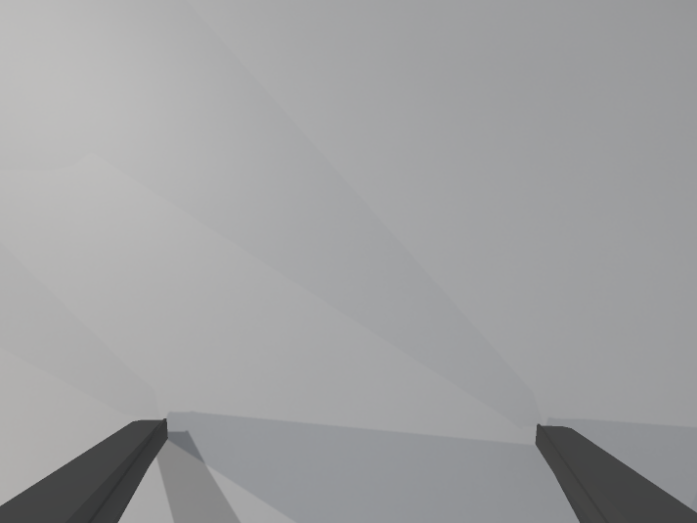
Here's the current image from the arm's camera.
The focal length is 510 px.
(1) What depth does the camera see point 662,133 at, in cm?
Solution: 12.5 centimeters
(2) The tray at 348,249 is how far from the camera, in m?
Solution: 0.120 meters
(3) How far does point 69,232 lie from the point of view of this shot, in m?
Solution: 0.122 meters
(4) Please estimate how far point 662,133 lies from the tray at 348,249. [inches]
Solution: 3.2 inches
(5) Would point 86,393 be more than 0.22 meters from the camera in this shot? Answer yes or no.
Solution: no
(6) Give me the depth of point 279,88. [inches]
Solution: 5.1 inches
